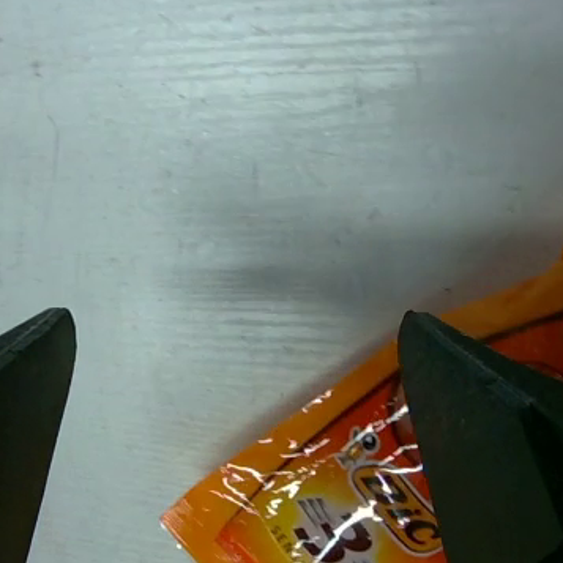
**What's the range from the camera to the orange packet? (in inches)**
7.2

**How much left-right adjustment before the fingers are lined up with the orange packet? (in inches) Positive means right.**
1.0

